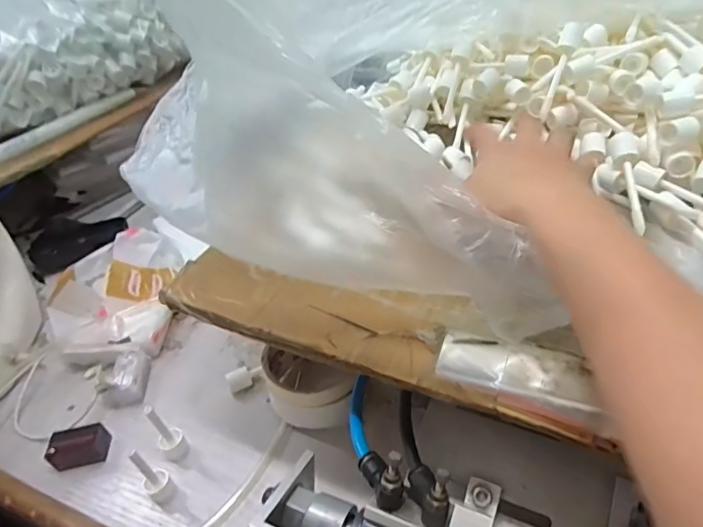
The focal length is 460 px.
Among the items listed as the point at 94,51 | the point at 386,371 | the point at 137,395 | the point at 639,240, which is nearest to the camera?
the point at 639,240

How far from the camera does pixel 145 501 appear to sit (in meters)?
0.377

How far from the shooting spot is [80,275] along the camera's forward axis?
1.700 feet

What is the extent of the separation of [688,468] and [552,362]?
0.294 ft

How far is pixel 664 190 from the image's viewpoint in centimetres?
32.5

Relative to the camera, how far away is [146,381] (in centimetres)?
46.5

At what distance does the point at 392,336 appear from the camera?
0.280 m

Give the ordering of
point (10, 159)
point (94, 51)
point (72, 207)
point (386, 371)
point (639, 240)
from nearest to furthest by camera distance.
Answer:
1. point (639, 240)
2. point (386, 371)
3. point (10, 159)
4. point (94, 51)
5. point (72, 207)

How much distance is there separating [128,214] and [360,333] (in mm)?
531

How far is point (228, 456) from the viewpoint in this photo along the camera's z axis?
397 millimetres

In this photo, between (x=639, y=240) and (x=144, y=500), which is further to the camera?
(x=144, y=500)

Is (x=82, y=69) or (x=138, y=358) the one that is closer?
(x=138, y=358)

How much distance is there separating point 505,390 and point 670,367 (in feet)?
0.266

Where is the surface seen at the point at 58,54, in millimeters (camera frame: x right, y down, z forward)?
(-363, -261, 614)

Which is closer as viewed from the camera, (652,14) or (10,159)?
(652,14)

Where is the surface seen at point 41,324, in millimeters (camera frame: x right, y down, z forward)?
(-341, 67, 545)

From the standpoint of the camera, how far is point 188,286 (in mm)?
348

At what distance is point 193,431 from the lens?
42.2 cm

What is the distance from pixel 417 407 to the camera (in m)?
0.327

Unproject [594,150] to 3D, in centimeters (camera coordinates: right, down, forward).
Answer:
(19.1, -8.8, 34.9)

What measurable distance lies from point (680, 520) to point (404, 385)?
5.50 inches

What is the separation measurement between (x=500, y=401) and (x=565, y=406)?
0.031 metres

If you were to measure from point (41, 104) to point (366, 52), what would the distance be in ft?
1.507
